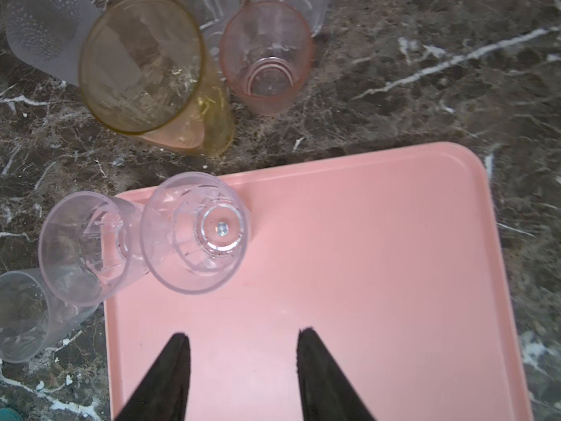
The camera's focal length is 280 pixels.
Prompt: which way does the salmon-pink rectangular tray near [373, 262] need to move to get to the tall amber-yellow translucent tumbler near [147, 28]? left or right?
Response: left

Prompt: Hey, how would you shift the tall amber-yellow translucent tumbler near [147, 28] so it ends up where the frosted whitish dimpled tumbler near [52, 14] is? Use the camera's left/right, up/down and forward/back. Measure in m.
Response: 0.116 m to the left, then 0.054 m up, then 0.077 m forward

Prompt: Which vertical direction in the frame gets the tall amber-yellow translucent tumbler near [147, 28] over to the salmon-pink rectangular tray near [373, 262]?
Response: down

